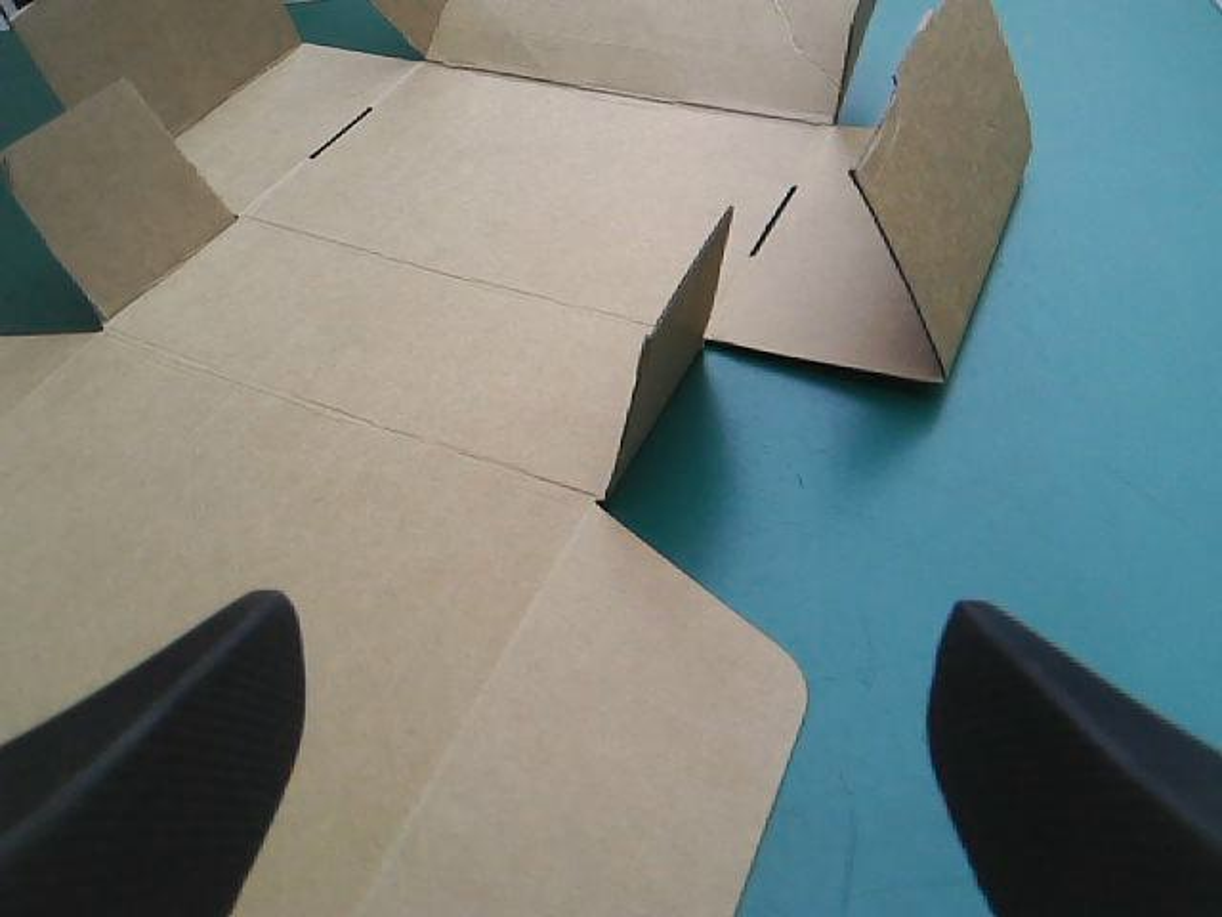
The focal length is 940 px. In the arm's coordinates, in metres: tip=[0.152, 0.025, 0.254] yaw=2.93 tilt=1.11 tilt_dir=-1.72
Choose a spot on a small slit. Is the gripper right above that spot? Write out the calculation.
Small slit: at (791, 191)
Where the gripper would land: below the image
Offset right in the image ≈ 0.070 m
Offset up in the image ≈ 0.351 m
Image right, in the arm's axes = (cos(yaw), sin(yaw)) = (cos(2.93), sin(2.93)) = (-0.978, 0.210)
Image up, in the arm's axes = (-sin(yaw), cos(yaw)) = (-0.210, -0.978)
Move = offset right · image right + offset up · image up = 0.070 · (-0.978, 0.210) + 0.351 · (-0.210, -0.978) = (-0.142, -0.329) m
Goal = tip + move = (0.152, 0.025) + (-0.142, -0.329) = (0.010, -0.304) m
Length of the move = √((-0.142)² + (-0.329)²) = 0.358 m
Lined up (within 0.02 m)? 0.358 ≥ 0.02, so no
